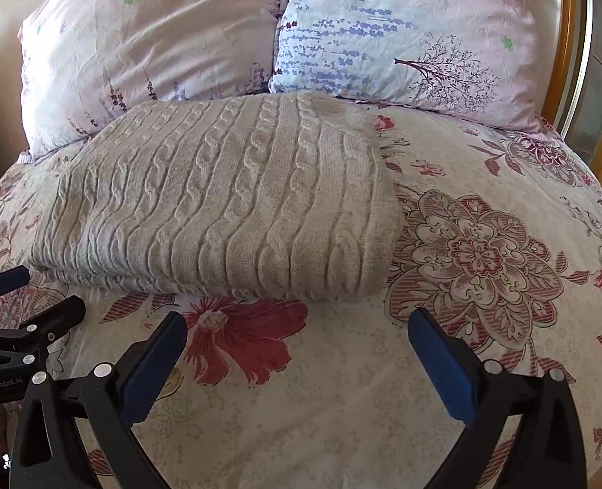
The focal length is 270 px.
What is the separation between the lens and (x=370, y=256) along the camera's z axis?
0.294 feet

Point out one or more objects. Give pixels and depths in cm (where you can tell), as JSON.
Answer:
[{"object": "curved wooden headboard", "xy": [567, 42]}, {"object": "floral bedcover", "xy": [392, 394], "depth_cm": 9.5}, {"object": "folded cable-knit sweater", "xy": [221, 206]}, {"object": "floral bedspread", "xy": [486, 286], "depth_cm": 12.7}]

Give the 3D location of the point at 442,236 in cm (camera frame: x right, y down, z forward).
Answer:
(9.1, -0.5, 15.4)

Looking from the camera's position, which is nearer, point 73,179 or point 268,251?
point 268,251

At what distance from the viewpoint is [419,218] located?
0.166 metres

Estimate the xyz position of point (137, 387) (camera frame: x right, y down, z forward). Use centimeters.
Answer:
(-5.1, 4.5, 6.3)

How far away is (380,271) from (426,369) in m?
0.044

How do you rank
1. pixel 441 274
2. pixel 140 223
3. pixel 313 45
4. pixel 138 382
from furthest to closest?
1. pixel 313 45
2. pixel 441 274
3. pixel 140 223
4. pixel 138 382

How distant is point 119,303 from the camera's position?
0.130 m

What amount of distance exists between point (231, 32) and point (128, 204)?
27.1 centimetres

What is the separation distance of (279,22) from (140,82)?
7.99 inches

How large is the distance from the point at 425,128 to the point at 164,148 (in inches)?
10.31

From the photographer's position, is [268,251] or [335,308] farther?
[335,308]

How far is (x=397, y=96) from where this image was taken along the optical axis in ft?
0.894

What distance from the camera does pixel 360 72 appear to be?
0.253 m

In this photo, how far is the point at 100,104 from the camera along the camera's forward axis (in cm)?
26.0

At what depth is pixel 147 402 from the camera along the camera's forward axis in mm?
66

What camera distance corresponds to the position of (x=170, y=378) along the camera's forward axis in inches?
4.06
